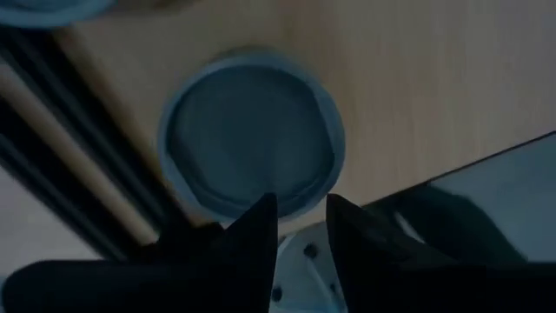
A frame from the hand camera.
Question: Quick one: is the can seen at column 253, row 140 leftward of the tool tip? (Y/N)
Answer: Y

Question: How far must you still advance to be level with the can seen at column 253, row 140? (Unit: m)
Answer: Approximately 0.044 m

